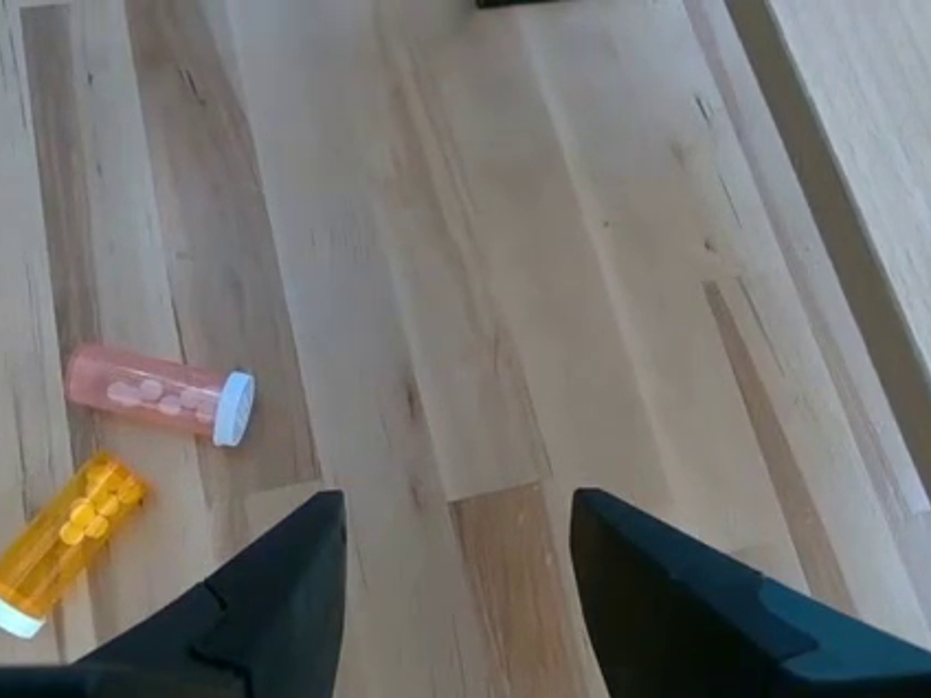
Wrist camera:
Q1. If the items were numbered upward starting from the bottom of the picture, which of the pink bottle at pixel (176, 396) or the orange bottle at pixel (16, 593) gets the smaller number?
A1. The orange bottle

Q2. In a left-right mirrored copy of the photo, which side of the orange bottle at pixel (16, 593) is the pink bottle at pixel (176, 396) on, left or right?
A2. Left

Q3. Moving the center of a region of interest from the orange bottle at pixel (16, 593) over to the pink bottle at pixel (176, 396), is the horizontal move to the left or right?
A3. Right

